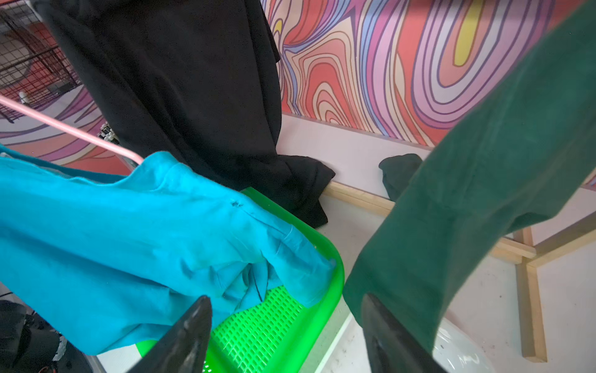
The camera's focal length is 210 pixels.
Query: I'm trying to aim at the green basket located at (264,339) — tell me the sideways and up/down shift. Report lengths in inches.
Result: left by 1, down by 10
